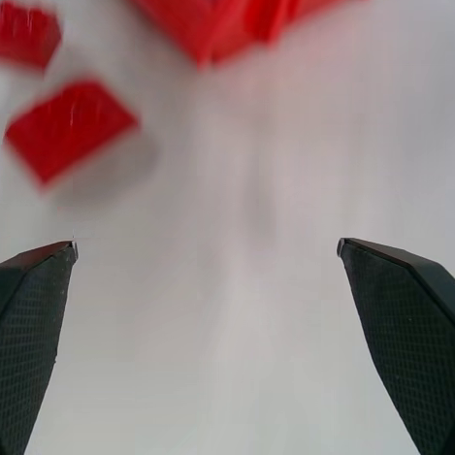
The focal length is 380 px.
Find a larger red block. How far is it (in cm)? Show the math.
Position in the image: (77, 122)
Edge pixels: (20, 157), (114, 98)
Size in the image = √((114 − 20)² + (157 − 98)²) = 111 px
Actual size ≈ 5.5 cm
Depth = focal length × actual size ÷ size in the image = 380 × 5.5 ÷ 111 = 18.8 cm
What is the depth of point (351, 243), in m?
0.098
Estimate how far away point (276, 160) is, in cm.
20.8
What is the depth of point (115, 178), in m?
0.194
